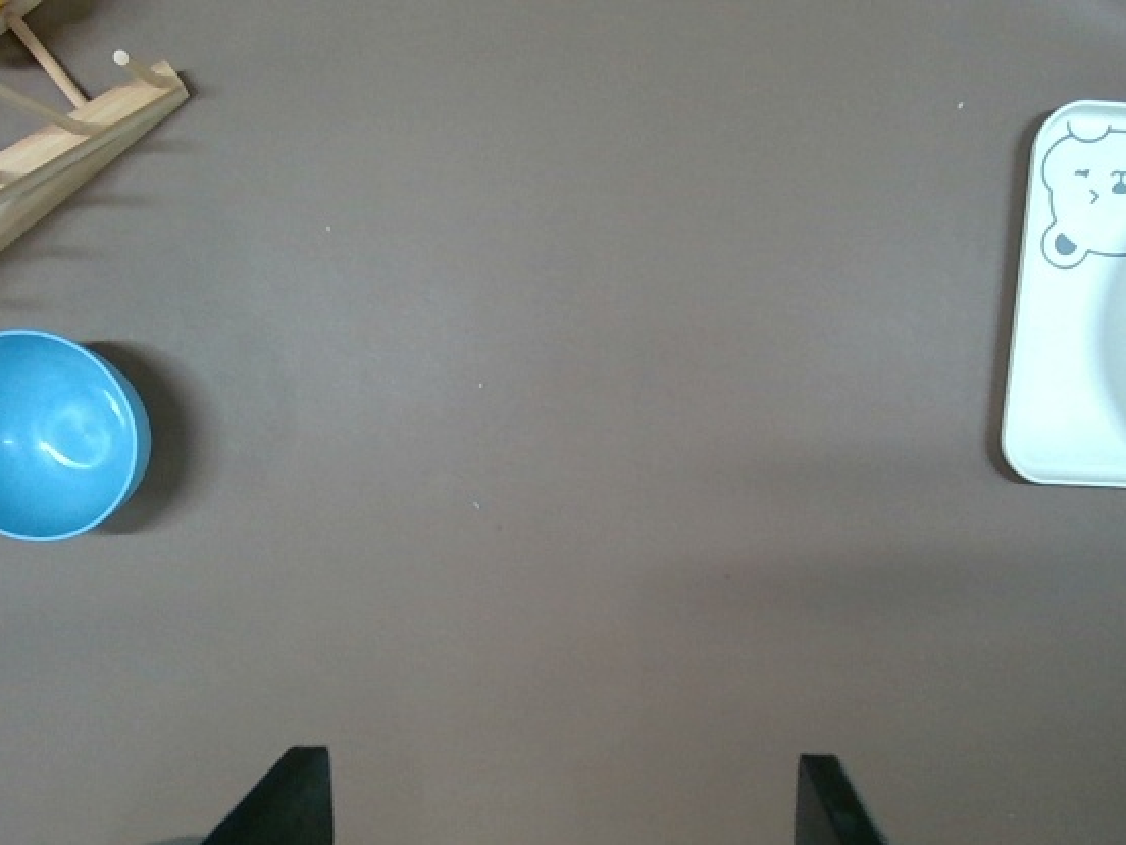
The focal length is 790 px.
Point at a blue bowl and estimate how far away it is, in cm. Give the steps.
Pixel: (54, 437)
Edge pixels: (54, 335), (54, 539)
Apparent span = 539 - 335 = 204 px
Actual span ≈ 13.4 cm
Distance from the camera = focal length × actual span / apparent span = 790 × 13.4 / 204 = 51.9 cm
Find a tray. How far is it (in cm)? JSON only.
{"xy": [1124, 172], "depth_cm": 55.9}
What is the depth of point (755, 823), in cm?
61.0
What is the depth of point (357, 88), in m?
0.53
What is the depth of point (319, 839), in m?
0.15
